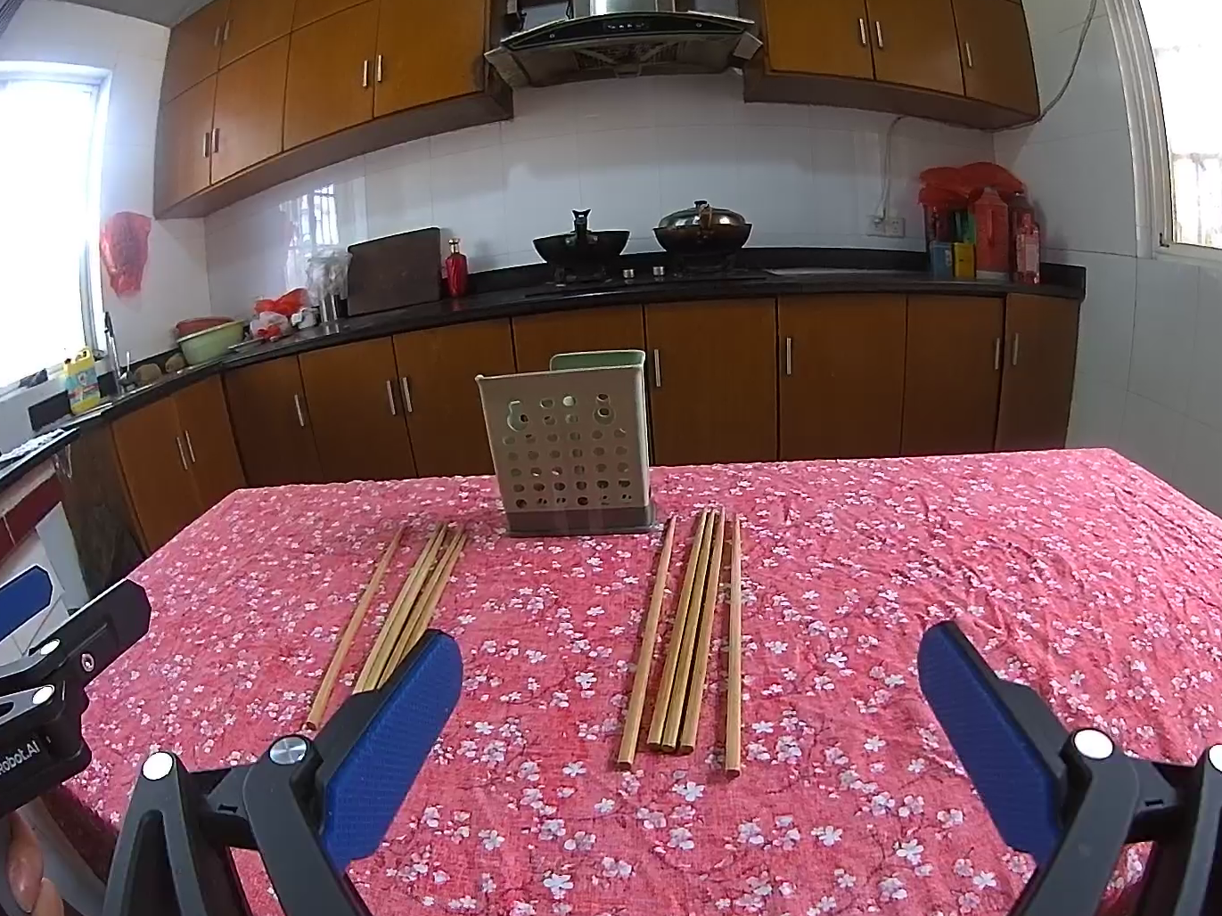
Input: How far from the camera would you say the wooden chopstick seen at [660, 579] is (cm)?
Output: 38.8 cm.
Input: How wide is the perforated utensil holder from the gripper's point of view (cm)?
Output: 13.0 cm.
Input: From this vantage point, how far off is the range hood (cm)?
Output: 126.8 cm.
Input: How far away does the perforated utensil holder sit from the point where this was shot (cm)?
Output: 42.7 cm.
